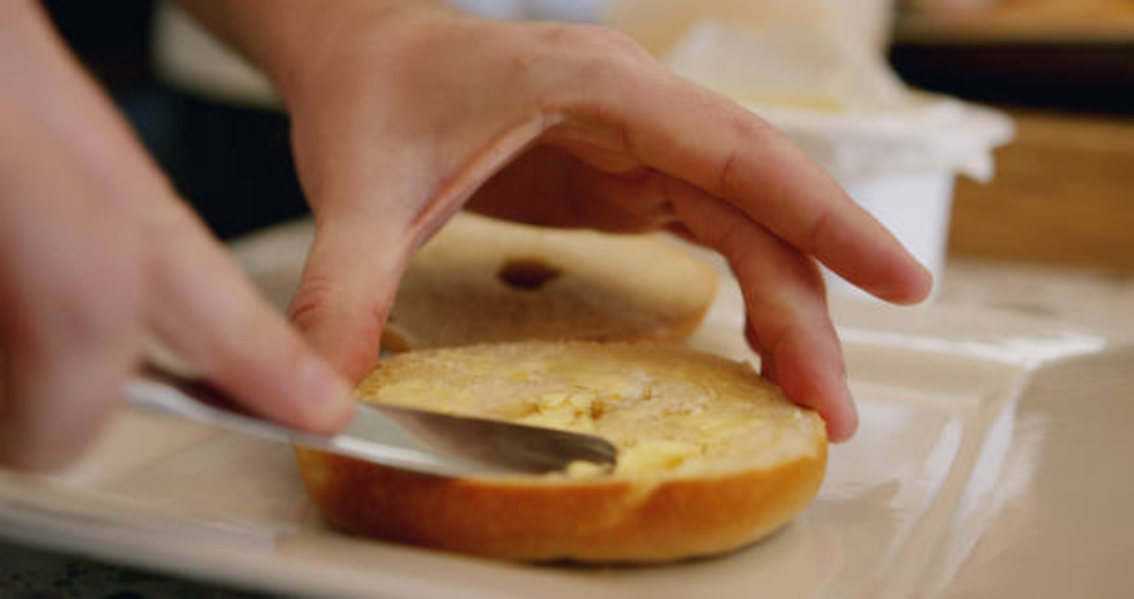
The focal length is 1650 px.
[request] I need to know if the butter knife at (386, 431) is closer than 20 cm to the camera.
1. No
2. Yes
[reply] 1
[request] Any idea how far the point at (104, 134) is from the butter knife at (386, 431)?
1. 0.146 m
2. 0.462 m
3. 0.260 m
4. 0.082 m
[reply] 4
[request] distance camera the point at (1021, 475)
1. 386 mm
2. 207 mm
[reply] 1
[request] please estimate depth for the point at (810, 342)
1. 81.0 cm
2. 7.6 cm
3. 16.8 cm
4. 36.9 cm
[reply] 4
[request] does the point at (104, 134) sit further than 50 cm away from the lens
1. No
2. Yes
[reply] 1
